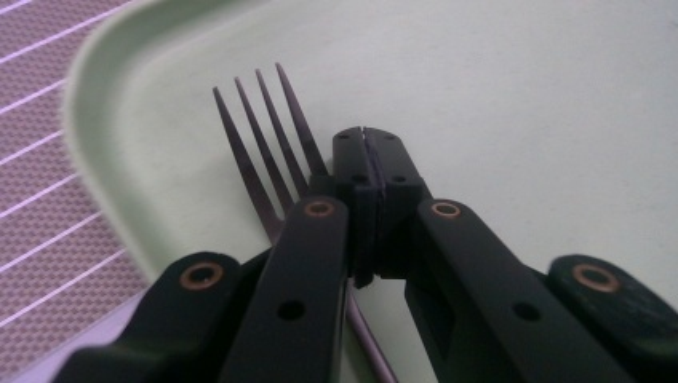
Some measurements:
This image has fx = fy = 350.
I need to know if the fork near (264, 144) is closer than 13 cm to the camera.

Yep

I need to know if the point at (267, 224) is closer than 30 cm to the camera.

Yep

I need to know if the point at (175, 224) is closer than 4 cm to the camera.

Nope

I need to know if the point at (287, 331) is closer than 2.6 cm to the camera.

Nope

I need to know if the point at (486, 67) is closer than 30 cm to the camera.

Yep

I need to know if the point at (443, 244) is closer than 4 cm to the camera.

Nope

